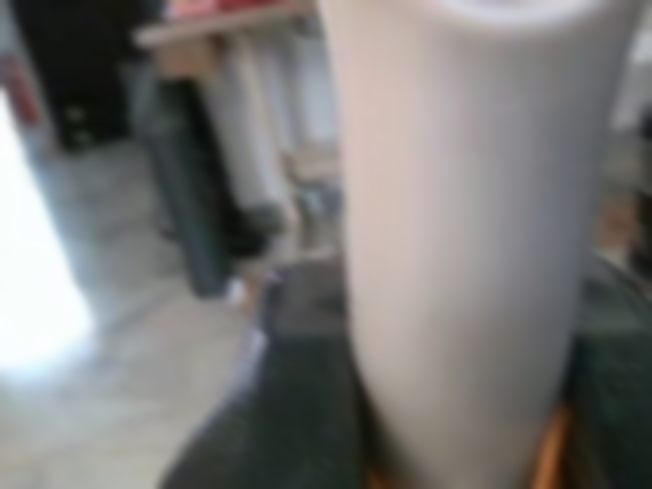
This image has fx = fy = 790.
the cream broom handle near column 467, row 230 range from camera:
5.9 cm.
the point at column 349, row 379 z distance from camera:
7.0 cm.
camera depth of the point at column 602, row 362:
7.0 cm.
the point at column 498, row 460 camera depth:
6.9 cm.
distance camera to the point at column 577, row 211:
6.1 cm.
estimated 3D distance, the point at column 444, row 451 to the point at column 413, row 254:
1.9 cm.
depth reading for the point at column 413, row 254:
6.1 cm.
